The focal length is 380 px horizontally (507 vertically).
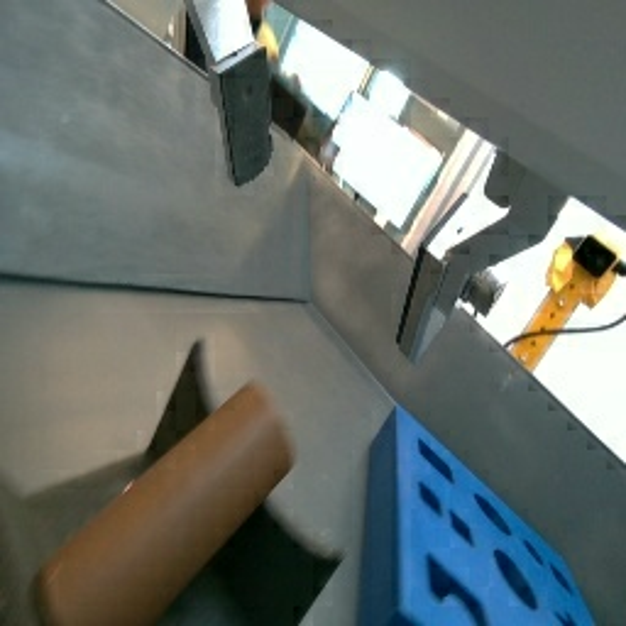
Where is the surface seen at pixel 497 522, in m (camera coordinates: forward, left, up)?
(0.398, -0.202, -0.165)

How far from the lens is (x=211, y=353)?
0.372 metres

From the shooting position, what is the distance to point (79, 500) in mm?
194

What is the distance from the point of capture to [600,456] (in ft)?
1.580

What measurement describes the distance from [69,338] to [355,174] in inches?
92.41

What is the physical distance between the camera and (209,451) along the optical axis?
0.165m

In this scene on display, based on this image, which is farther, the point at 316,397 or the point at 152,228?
the point at 316,397

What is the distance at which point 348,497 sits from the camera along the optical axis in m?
0.353

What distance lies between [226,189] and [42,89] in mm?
216

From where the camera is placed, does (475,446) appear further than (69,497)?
Yes

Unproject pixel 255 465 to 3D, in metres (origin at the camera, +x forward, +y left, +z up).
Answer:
(0.170, 0.022, -0.051)

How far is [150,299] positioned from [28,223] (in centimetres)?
11.1

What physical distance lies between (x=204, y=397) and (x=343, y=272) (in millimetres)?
454

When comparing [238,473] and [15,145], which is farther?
[15,145]

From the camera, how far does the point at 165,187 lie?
40.1 centimetres

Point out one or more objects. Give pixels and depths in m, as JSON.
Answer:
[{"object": "peg", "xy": [167, 507], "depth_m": 0.151}]

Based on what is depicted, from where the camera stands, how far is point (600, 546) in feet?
1.541

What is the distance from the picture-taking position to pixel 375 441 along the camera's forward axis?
437mm
